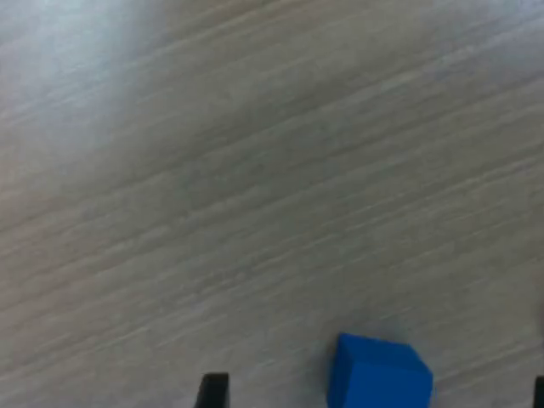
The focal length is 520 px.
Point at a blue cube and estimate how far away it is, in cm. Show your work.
Location: (376, 373)
Edge pixels: (332, 370), (429, 370)
Size in pixels = 429 - 332 = 97 px
Physical size: about 3.2 cm
Distance = focal length * physical size / size in pixels = 520 * 3.2 / 97 = 17.2 cm
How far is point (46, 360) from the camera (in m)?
0.183
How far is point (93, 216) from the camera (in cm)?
17.7
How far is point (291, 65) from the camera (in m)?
0.172
